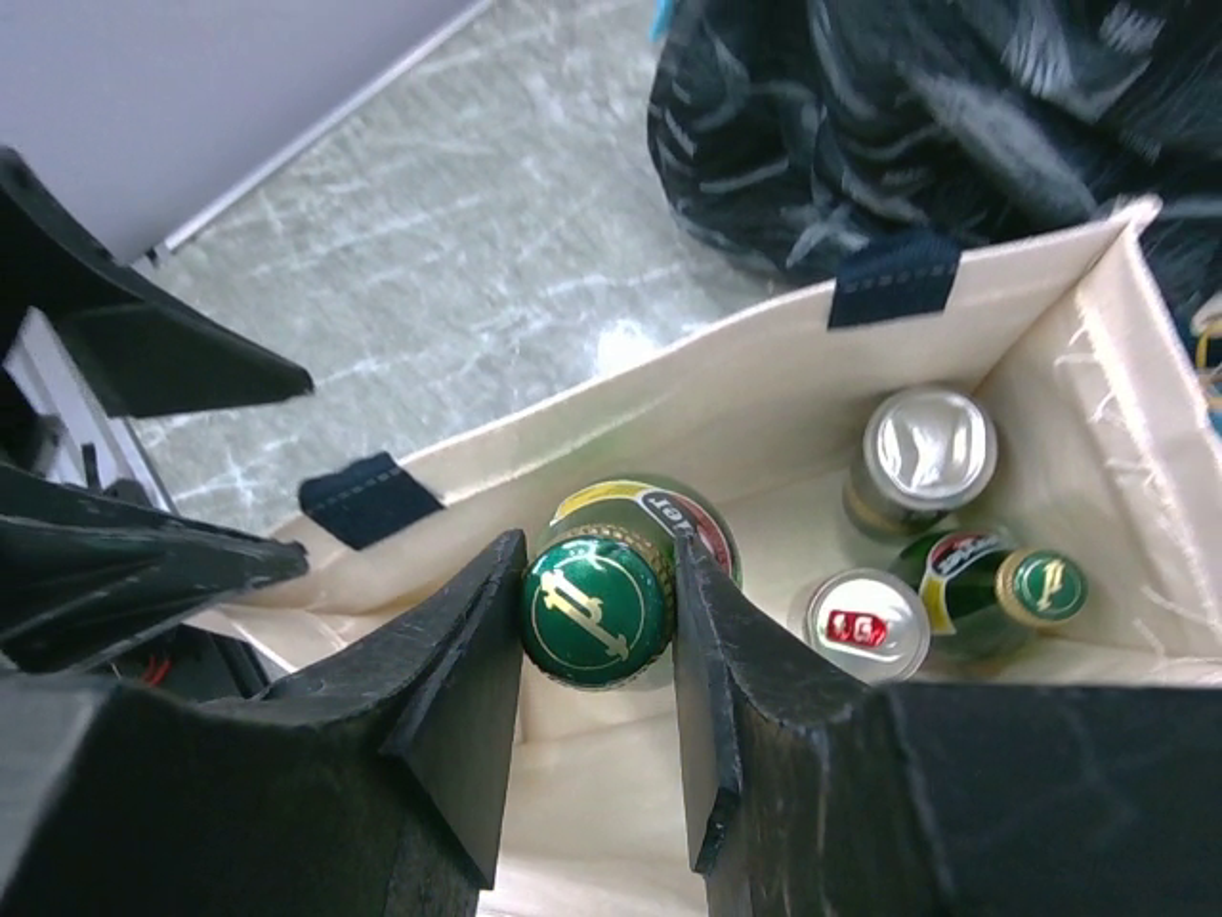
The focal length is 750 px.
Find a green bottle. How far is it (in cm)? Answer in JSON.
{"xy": [982, 612], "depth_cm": 31.9}
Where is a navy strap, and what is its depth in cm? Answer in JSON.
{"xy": [367, 501], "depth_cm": 25.5}
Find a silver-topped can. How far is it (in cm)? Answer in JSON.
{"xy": [927, 457], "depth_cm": 32.1}
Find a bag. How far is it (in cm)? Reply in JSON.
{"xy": [749, 411], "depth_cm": 32.3}
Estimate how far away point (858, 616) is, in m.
0.326
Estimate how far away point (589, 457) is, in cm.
27.2
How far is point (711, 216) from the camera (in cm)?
43.4
